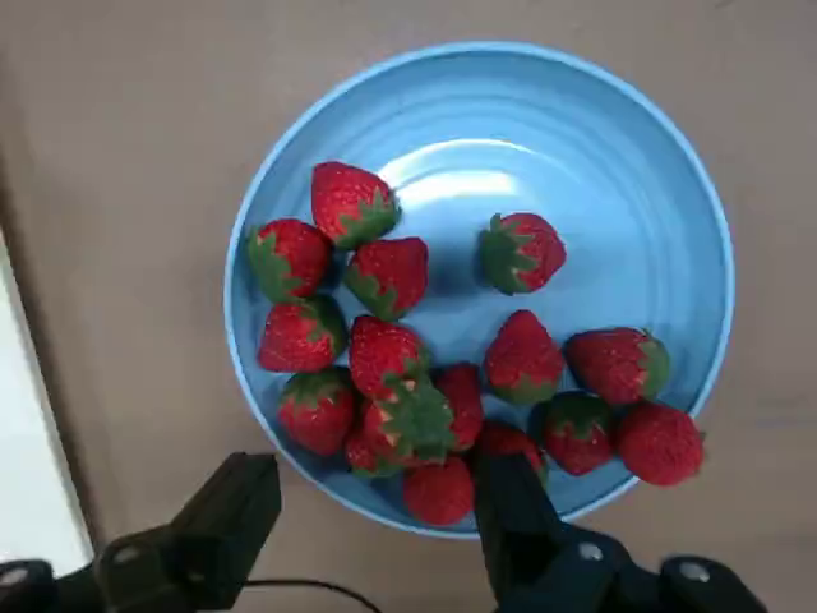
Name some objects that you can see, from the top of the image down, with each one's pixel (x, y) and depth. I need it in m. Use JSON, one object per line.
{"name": "blue plate", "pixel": [465, 133], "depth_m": 0.196}
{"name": "red strawberry", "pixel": [351, 206], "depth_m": 0.178}
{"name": "red strawberry", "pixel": [518, 252], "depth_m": 0.177}
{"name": "red strawberry", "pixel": [289, 258], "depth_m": 0.176}
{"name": "red strawberry", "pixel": [389, 277], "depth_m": 0.181}
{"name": "red strawberry", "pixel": [307, 335], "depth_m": 0.189}
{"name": "red strawberry", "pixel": [381, 353], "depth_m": 0.192}
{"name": "red strawberry", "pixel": [622, 364], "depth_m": 0.190}
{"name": "red strawberry", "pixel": [522, 365], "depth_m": 0.192}
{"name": "red strawberry", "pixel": [458, 383], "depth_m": 0.204}
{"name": "red strawberry", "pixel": [317, 410], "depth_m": 0.196}
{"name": "red strawberry", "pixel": [411, 427], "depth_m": 0.173}
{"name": "red strawberry", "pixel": [576, 431], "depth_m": 0.198}
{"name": "red strawberry", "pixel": [495, 437], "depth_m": 0.210}
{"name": "red strawberry", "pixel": [661, 445], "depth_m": 0.180}
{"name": "red strawberry", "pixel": [364, 460], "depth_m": 0.200}
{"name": "red strawberry", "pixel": [434, 494], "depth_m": 0.202}
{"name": "white board", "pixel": [41, 516], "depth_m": 0.243}

